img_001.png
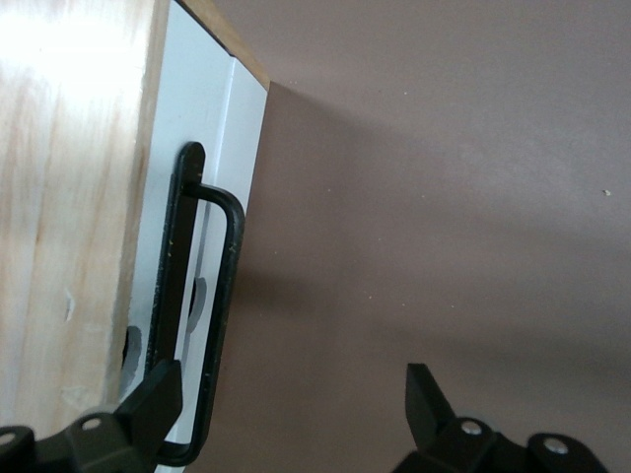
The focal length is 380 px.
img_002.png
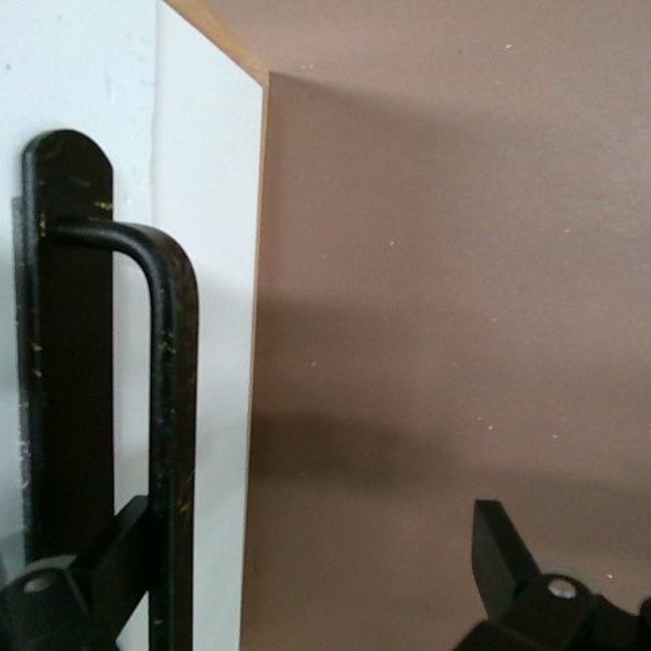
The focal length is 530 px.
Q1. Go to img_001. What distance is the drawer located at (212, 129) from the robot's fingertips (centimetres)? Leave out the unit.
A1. 15

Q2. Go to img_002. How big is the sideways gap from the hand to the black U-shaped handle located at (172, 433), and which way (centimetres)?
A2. 3 left

